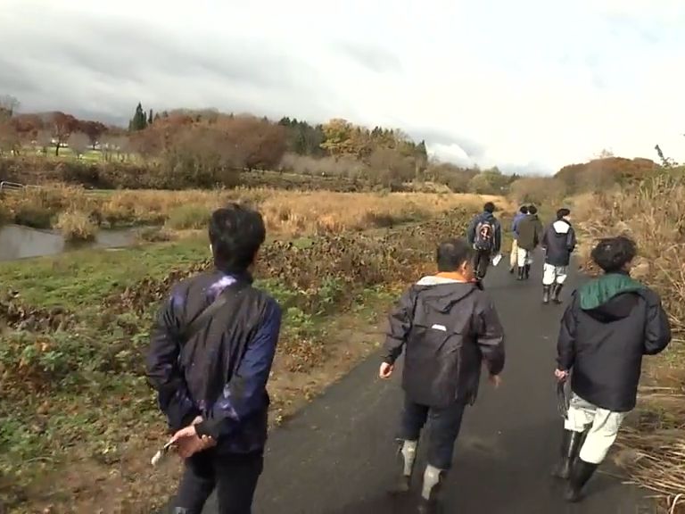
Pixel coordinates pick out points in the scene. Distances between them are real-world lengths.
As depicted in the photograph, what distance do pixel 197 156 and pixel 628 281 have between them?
45.3m

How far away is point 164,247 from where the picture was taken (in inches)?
733

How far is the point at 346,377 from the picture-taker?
6.37 m

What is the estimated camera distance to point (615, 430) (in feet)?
13.3

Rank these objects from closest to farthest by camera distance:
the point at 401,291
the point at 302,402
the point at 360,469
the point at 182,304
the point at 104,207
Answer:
the point at 182,304, the point at 360,469, the point at 302,402, the point at 401,291, the point at 104,207

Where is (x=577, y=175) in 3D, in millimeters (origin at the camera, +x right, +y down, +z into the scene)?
(20624, -7182, 56067)

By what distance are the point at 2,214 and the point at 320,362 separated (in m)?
22.8

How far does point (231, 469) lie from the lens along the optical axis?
8.31 ft

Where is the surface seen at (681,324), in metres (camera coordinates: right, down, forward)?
(3.78, 0.75, 7.18)

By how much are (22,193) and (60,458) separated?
85.6 ft

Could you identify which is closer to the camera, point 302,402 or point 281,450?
point 281,450

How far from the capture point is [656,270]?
33.1 feet

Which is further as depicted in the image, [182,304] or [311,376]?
[311,376]

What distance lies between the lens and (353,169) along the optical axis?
75.6 meters

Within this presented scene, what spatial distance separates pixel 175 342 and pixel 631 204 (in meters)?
15.1

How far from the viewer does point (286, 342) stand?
7115mm

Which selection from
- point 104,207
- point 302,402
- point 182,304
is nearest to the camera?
point 182,304

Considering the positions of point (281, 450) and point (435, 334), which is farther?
point (281, 450)

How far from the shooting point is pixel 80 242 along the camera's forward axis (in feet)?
72.3

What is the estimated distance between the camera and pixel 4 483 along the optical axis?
3.62 meters

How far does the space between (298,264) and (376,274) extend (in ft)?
5.33

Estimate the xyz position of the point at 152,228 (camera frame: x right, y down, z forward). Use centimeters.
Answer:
(-745, -110, 2406)

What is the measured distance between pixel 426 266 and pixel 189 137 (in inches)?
1596
